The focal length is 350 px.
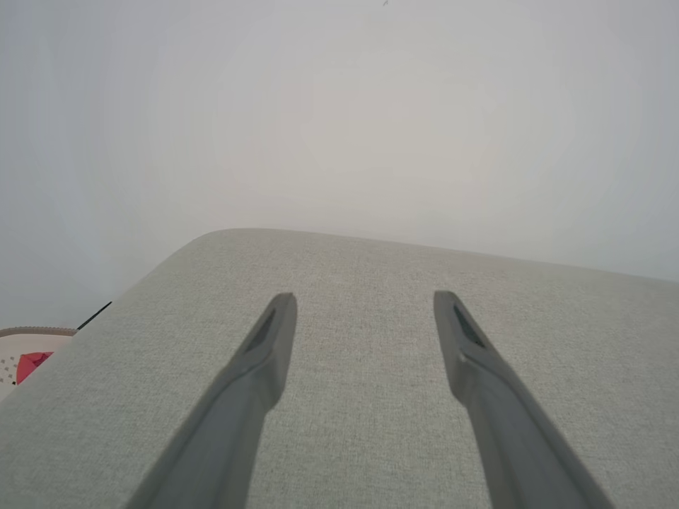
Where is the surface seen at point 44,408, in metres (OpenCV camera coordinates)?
(-0.208, 0.109, 0.256)

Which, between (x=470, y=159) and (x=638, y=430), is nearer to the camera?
(x=638, y=430)

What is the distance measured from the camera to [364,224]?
710 millimetres

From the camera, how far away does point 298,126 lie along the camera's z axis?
24.84 inches

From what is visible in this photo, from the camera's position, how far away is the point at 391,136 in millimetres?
615

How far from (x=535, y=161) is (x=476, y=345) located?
64.5 centimetres

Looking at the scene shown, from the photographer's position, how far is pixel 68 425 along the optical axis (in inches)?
9.62

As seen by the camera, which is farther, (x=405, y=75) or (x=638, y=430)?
(x=405, y=75)

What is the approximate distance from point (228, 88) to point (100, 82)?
0.790 feet

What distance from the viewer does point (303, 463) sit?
0.222 m

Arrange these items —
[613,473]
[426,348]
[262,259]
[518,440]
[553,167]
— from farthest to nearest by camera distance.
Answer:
[553,167] → [262,259] → [426,348] → [613,473] → [518,440]

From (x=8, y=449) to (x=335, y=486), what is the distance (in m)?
0.212

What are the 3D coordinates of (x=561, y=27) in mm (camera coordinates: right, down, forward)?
(341, -353, 490)

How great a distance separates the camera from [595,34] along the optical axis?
0.489m

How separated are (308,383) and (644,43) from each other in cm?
70.0

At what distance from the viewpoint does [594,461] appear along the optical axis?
0.211 m

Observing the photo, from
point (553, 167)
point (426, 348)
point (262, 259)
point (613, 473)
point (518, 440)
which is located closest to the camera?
point (518, 440)

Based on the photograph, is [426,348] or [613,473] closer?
[613,473]

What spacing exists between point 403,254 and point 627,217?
1.735 feet

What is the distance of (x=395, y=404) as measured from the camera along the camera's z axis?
0.251m

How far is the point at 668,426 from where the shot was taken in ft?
0.738

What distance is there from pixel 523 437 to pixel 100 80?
0.822 m

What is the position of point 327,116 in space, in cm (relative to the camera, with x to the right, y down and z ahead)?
(-2.3, -24.6, 61.6)
